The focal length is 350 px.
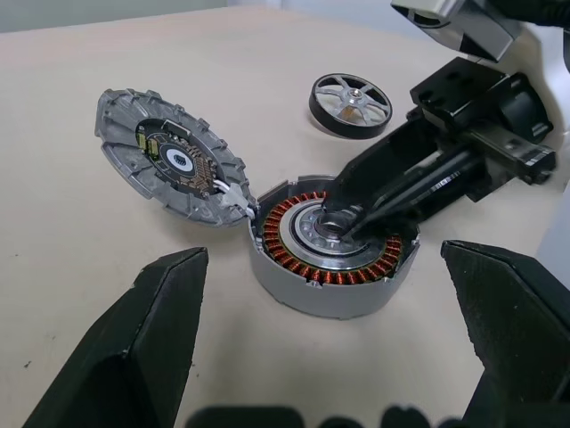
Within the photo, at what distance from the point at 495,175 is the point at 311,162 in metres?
0.147

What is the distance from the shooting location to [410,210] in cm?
15.8

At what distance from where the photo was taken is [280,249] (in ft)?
0.569

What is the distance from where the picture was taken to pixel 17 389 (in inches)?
5.23

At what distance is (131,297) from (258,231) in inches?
4.69

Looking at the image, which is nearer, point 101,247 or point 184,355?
point 184,355

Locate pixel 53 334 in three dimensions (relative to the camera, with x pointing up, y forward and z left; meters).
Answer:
(-0.051, 0.150, 0.100)

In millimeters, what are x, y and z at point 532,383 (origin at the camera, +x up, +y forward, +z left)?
(-32, 66, -47)

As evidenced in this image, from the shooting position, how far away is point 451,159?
0.150 meters

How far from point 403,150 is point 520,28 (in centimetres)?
7.0

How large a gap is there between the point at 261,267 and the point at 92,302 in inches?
3.18

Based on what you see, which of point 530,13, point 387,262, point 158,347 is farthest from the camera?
point 387,262

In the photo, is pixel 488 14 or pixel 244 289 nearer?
pixel 488 14

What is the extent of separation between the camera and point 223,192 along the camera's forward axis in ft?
0.611

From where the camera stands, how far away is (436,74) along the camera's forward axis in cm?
16.4

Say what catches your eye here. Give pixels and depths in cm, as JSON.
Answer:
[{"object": "open lid", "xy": [170, 155], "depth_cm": 17.8}, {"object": "housing", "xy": [332, 244], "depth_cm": 17.6}, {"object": "rotor", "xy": [350, 104], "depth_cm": 31.8}]

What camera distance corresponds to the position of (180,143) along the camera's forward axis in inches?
7.57

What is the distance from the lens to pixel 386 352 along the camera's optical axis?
159 mm
